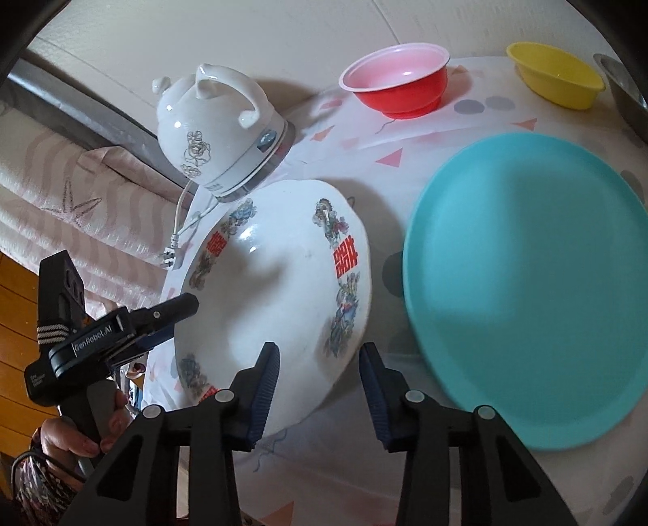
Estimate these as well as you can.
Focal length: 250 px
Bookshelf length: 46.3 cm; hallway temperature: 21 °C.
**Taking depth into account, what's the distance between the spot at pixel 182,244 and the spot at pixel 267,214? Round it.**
My estimate is 9 in.

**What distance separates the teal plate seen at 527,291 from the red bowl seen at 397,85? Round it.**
Roughly 7 in in a straight line.

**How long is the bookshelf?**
46.3 cm

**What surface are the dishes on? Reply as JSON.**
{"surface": "table", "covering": "pale cloth with triangles and dots"}

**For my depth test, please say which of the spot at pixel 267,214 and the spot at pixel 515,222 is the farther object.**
The farther one is the spot at pixel 267,214.

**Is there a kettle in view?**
Yes, there is a white kettle.

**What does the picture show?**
A hand-held gripper is over a table with a white decorated plate, a large teal plate, a white kettle and some colourful bowls.

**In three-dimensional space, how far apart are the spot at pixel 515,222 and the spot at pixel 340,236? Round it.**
Close to 4 in.

